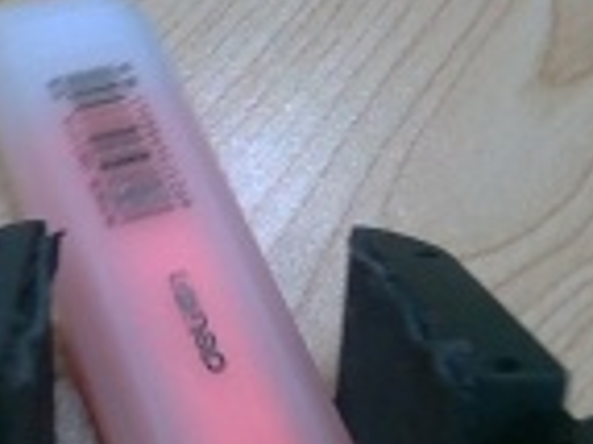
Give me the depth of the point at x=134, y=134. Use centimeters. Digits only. 11.1
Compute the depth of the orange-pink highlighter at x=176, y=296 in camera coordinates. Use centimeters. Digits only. 10.1
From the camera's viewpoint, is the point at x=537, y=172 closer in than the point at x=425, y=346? No
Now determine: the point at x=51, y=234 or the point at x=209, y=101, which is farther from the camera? point at x=209, y=101
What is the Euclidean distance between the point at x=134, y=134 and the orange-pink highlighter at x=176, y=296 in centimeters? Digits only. 2.3
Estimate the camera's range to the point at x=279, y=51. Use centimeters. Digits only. 14.3
